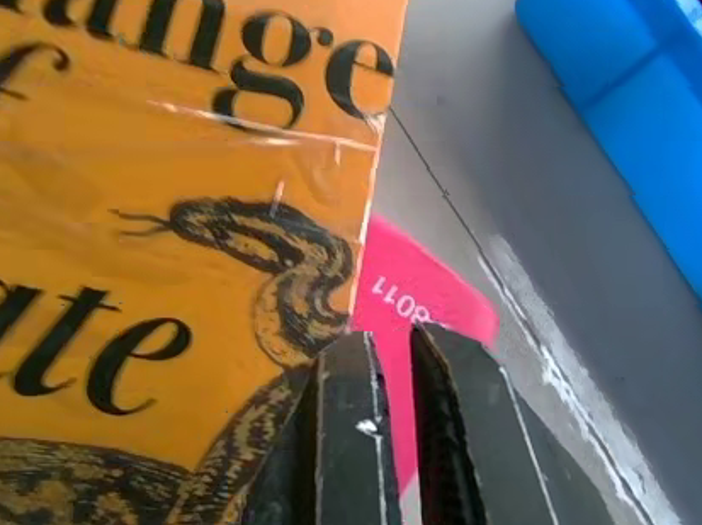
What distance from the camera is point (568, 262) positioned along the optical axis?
22.7 centimetres

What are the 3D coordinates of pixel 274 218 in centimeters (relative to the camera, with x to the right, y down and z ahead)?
(-1.5, -0.8, 12.8)

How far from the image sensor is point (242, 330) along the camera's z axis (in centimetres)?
12.1

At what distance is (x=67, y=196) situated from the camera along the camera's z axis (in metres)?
0.121

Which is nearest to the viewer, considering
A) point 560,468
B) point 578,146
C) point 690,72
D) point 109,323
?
point 560,468

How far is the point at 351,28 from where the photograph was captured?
14.2 centimetres

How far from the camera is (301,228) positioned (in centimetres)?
12.8

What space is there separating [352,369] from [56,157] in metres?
0.076

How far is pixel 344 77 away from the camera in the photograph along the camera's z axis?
5.46 inches

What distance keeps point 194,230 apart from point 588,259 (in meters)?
0.153

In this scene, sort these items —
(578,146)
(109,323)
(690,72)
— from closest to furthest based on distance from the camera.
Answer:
(109,323), (690,72), (578,146)

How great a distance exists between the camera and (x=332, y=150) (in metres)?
0.134

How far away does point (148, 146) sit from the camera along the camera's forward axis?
126 mm

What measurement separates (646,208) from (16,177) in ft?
0.672

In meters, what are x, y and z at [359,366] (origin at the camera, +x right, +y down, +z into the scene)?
(0.001, 0.013, 0.081)

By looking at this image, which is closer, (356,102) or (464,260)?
(356,102)

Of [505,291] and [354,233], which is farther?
[505,291]

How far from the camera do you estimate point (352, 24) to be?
0.143 meters

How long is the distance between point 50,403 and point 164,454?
0.021m

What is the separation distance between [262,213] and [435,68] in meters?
0.127

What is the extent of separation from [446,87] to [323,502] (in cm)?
19.1

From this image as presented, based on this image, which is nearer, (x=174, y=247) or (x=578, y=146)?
(x=174, y=247)

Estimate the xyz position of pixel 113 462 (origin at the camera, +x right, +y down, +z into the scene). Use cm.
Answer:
(-3.9, 3.3, 10.9)
